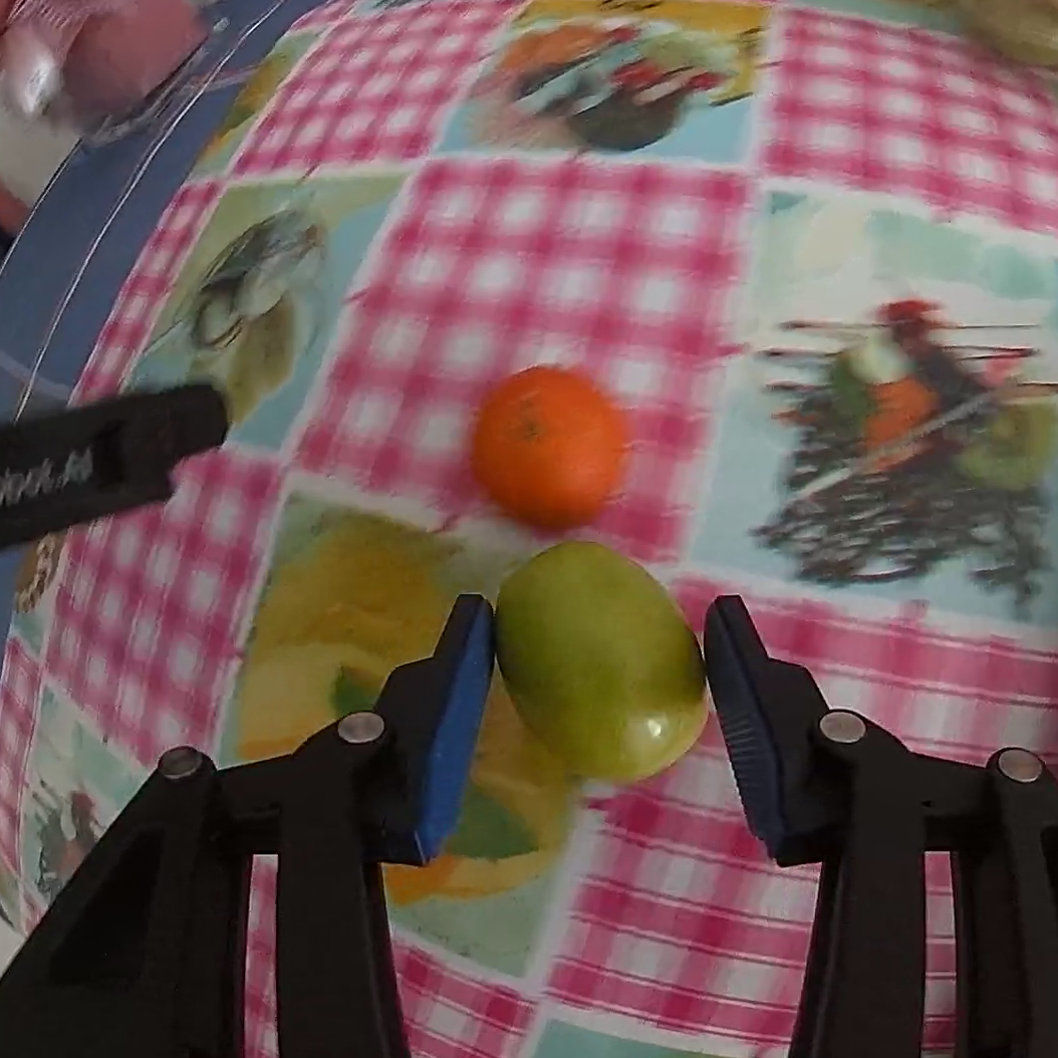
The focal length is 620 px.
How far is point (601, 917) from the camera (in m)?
0.123
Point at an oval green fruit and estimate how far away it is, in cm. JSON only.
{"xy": [601, 663], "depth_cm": 9.8}
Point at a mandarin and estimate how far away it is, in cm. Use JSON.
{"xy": [548, 446], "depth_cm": 13.6}
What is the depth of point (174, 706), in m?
0.163
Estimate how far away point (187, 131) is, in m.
0.283
